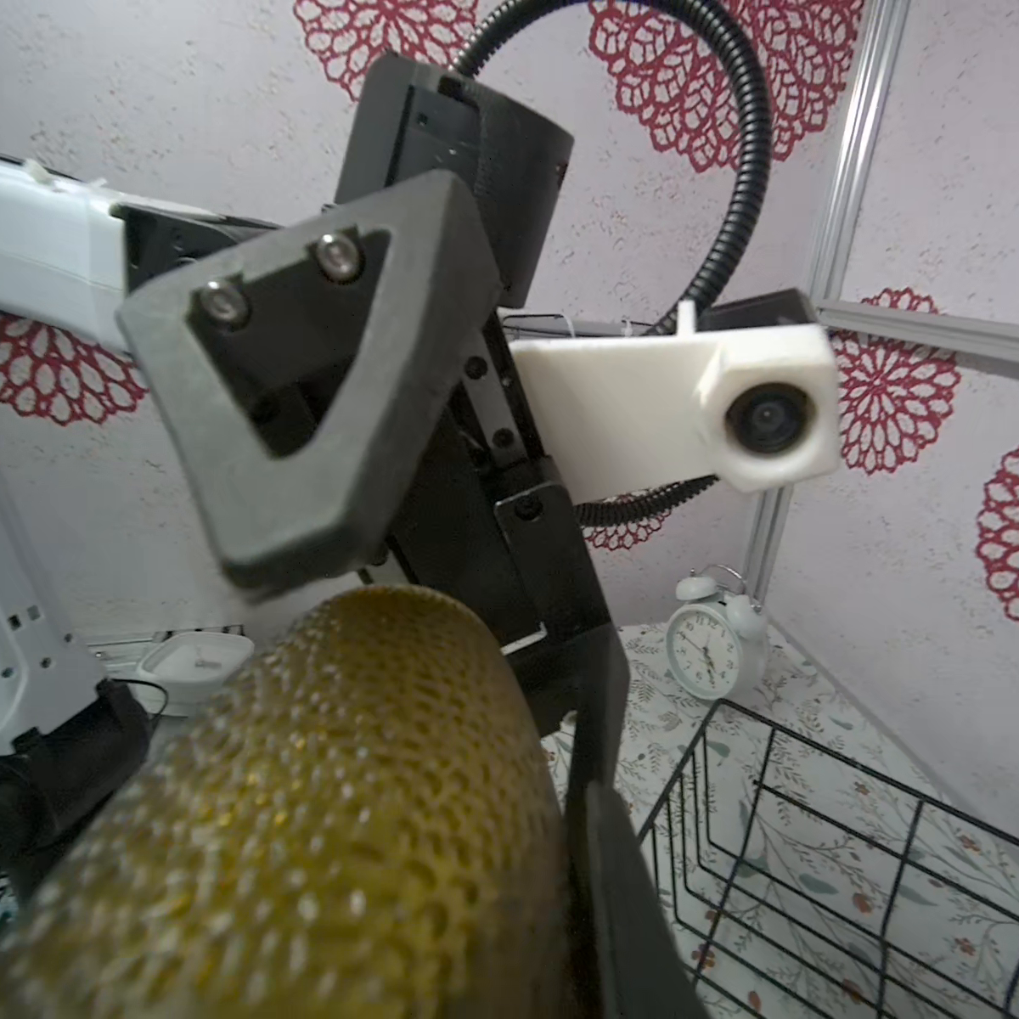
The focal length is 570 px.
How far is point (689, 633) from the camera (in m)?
0.668
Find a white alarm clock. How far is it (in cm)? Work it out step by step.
Pixel: (719, 624)
Endpoints: (665, 637), (766, 627)
Size in pixels = √((766 − 665)² + (637 − 627)²) = 101 px
Physical size ≈ 11.9 cm
Depth = focal length × physical size ÷ size in pixels = 570 × 11.9 ÷ 101 = 67.2 cm
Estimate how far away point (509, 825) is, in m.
0.065
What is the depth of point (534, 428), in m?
0.153
